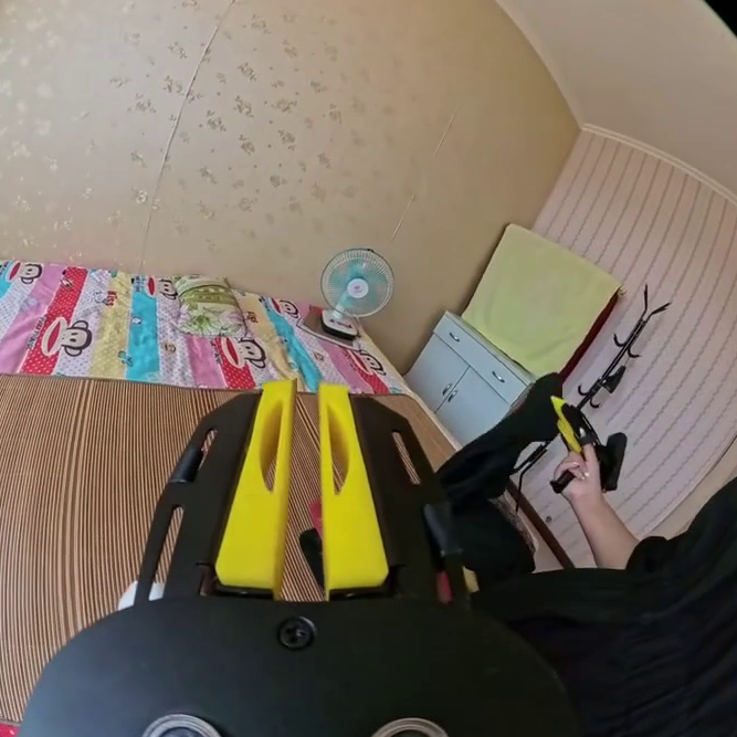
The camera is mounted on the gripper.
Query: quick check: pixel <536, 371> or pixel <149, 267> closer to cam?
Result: pixel <149, 267>
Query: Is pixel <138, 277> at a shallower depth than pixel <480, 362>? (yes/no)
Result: Yes.
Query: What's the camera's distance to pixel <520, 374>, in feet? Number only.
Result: 5.8
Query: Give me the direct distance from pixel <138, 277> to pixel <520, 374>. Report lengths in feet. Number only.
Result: 6.6
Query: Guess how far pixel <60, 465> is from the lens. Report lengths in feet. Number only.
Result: 1.1
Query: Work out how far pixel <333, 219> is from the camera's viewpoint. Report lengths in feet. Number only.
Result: 4.5
